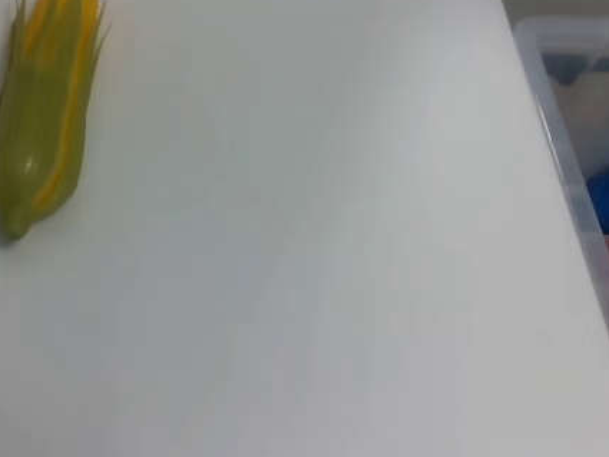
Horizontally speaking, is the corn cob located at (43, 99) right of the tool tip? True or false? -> false
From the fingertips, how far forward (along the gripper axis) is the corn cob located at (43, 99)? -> Around 336 millimeters to go.
